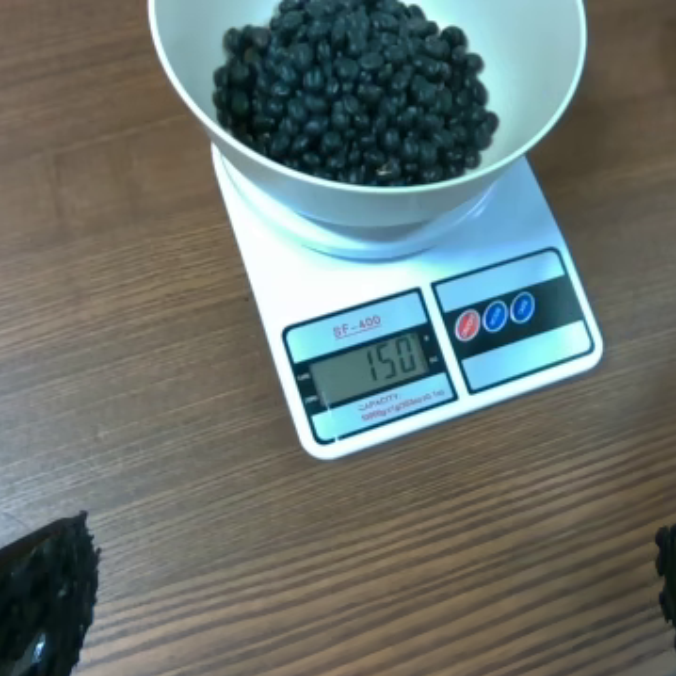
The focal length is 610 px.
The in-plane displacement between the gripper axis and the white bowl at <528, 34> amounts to 0.061 meters to the right and 0.075 meters up.
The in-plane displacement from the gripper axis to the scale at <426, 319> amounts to 0.016 meters to the right and 0.045 meters down.
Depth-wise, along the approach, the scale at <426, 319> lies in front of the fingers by 0.190 meters.
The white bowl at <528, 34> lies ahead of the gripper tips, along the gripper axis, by 0.237 meters.
